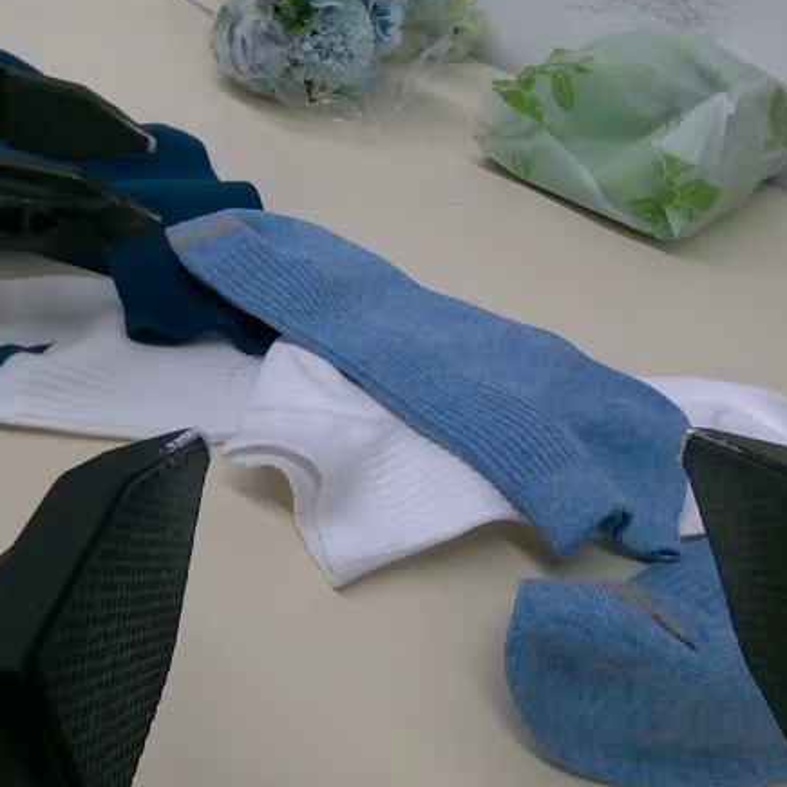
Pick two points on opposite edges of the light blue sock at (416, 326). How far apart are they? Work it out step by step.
Actual span ≈ 19.2 cm
Edge pixels: (268, 213), (678, 526)
Apparent span = √((678 − 268)² + (526 − 213)²) = 516 px
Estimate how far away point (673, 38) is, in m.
0.447
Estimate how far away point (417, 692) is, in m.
0.172
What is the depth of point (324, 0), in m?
0.410
